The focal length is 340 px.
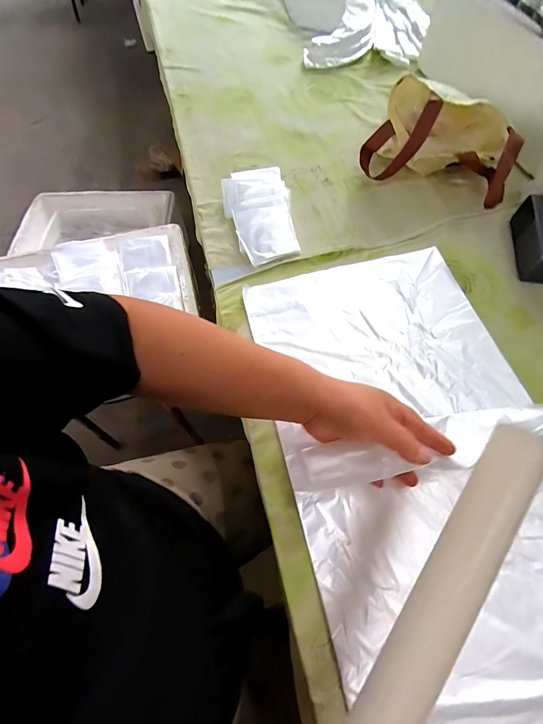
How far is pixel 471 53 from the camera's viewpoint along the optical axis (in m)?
0.65

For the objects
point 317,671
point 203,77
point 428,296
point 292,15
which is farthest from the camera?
point 292,15

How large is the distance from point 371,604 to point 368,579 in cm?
2.0

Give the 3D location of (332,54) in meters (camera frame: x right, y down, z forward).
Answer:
(0.146, -0.740, 0.809)

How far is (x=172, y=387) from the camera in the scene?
32.7 centimetres

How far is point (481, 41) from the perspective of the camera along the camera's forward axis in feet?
2.03

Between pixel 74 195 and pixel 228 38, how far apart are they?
0.71 metres

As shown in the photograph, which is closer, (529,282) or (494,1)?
(529,282)

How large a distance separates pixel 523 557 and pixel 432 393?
0.18 m

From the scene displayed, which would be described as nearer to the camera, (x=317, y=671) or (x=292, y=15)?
(x=317, y=671)

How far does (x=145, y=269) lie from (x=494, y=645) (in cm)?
65.7

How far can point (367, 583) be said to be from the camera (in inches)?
13.20

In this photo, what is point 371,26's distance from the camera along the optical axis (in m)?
0.83

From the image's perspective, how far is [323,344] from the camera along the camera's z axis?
45.8 centimetres

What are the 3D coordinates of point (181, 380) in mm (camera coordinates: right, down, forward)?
(-86, 17, 321)

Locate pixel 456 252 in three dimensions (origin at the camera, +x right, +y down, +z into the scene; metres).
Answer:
(0.288, -0.170, 0.524)

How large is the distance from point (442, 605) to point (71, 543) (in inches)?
9.59

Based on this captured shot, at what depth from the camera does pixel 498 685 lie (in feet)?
0.97

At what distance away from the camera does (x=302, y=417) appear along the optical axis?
0.34 m

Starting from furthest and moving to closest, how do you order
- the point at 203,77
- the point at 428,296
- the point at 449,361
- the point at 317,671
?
the point at 203,77
the point at 428,296
the point at 449,361
the point at 317,671

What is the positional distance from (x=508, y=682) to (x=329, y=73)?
1101 millimetres

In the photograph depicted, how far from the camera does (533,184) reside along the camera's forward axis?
1.808 ft
